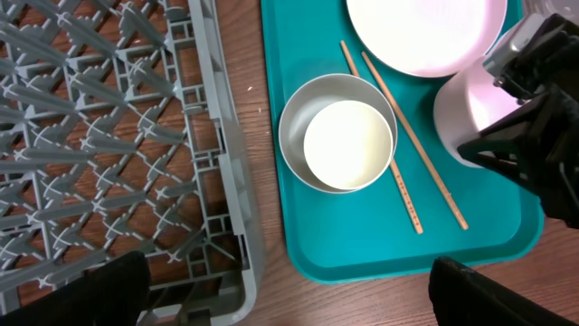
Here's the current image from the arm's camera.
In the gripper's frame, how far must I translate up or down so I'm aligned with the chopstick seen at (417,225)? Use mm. 142 millimetres down
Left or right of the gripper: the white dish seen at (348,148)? right
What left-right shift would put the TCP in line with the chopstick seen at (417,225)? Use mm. 149 millimetres right
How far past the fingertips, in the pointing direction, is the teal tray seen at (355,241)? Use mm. about 196 millimetres
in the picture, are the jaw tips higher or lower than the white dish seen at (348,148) lower
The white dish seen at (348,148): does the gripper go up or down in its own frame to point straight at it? down
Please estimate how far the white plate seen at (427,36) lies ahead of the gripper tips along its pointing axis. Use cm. about 30.4 centimetres
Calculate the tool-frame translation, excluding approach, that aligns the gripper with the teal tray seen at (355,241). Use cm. 7.6 centimetres right and 15.8 centimetres down
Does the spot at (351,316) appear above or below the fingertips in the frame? below
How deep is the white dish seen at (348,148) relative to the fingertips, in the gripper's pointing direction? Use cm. about 16.3 centimetres
